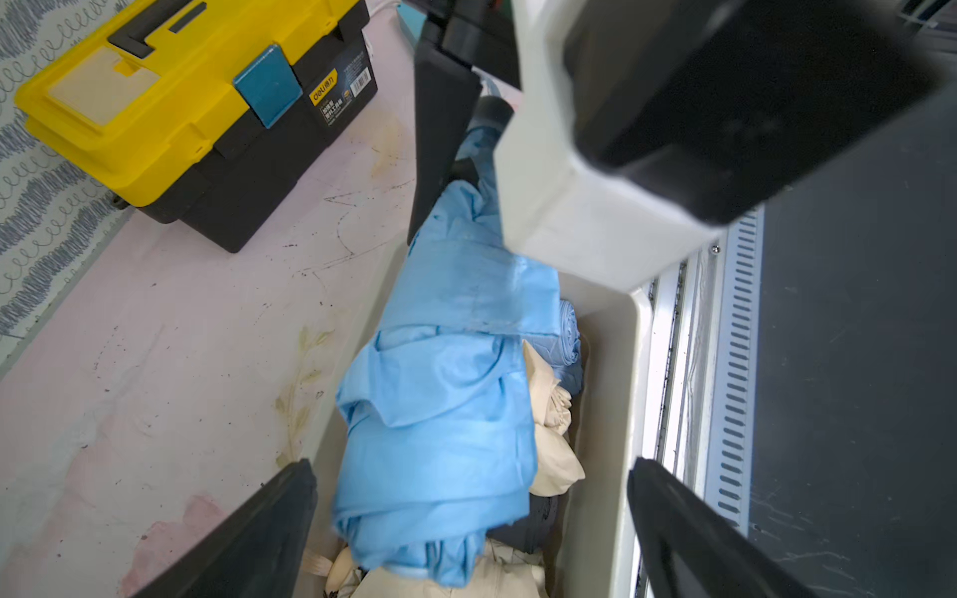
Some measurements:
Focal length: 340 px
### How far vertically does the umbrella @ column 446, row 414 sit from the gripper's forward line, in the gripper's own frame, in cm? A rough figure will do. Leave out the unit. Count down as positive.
-2

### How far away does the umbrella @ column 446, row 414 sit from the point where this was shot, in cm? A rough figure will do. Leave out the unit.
9

